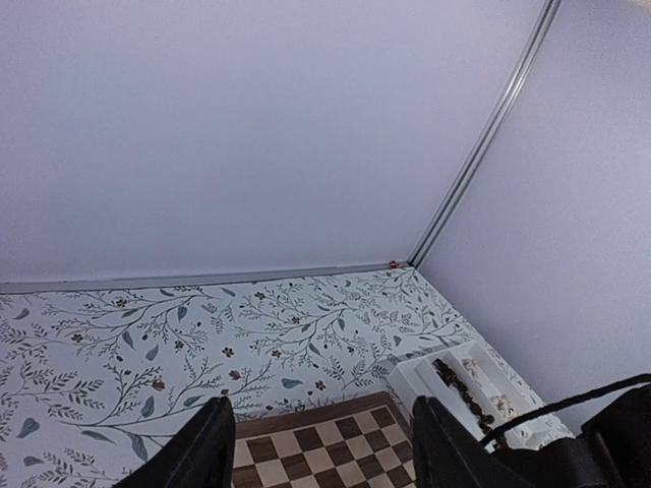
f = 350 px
Out of pixel (48,379) and pixel (525,68), the one further from the camera is pixel (525,68).
Pixel (478,402) has a depth from the camera of 55 centimeters.
Taking depth into account, pixel (532,88) and pixel (478,402) are 74 centimeters apart.
A straight line from pixel (48,379) to pixel (525,68) would be 111 centimeters long.
Pixel (532,88) is at a depth of 71 centimeters.
Measured from the camera, pixel (327,239) is 73 centimeters away.
The vector from pixel (327,239) to pixel (571,48) has a length of 78 centimeters.
The camera sees pixel (571,48) at a depth of 62 centimeters.
